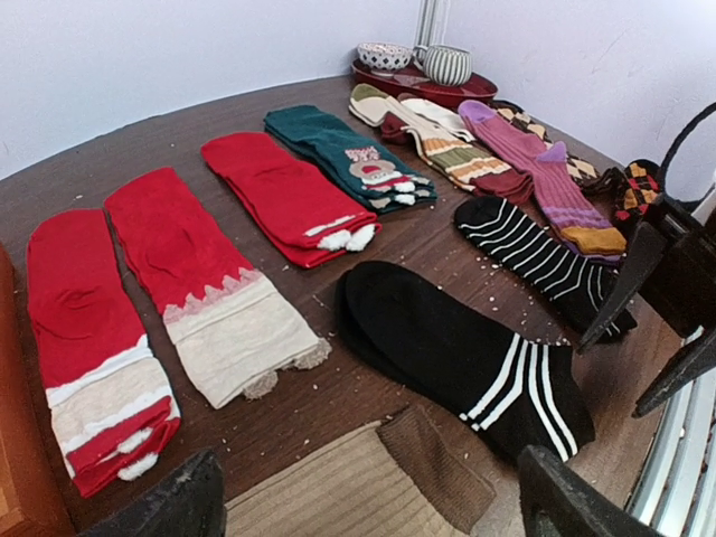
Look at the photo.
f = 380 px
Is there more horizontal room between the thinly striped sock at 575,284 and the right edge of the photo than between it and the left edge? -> no
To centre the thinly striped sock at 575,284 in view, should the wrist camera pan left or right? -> right
